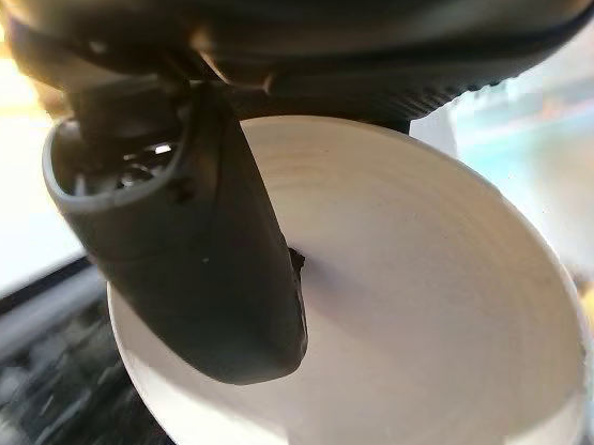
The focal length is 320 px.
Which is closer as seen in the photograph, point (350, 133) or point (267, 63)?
point (267, 63)

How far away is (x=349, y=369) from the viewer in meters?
0.141

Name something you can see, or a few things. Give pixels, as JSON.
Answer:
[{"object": "pale round plate", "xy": [411, 326]}]

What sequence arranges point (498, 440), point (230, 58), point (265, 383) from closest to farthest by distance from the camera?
point (230, 58) < point (498, 440) < point (265, 383)

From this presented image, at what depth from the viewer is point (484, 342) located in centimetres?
11.0

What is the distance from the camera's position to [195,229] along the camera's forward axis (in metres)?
0.054

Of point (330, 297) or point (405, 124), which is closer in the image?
point (405, 124)

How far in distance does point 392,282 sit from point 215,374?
0.072m

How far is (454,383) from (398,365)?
0.021 m

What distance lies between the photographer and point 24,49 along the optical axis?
0.148ft

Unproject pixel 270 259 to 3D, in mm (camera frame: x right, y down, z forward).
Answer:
(-6, 8, 69)

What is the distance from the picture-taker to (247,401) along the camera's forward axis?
0.154 m

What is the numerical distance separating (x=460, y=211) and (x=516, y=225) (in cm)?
1.4

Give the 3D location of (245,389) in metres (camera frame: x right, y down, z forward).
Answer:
(-0.025, 0.082, 0.155)

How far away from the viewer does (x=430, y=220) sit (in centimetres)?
10.0

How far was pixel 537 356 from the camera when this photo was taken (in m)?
0.094

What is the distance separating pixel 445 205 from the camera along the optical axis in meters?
0.092

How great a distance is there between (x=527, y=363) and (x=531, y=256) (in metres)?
0.038
